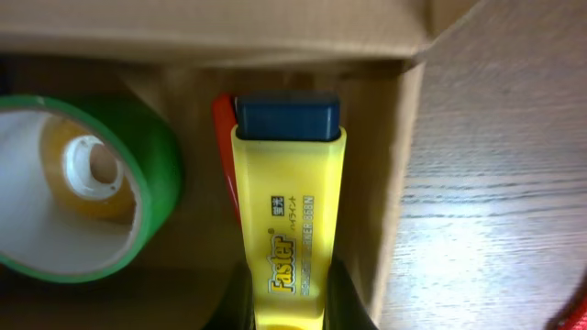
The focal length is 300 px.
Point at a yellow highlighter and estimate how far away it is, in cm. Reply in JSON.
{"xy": [288, 134], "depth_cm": 6.8}
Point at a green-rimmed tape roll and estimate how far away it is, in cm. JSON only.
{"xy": [83, 216], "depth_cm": 17.2}
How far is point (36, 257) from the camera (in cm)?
14.5
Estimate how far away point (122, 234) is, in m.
0.17
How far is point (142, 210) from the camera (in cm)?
13.4
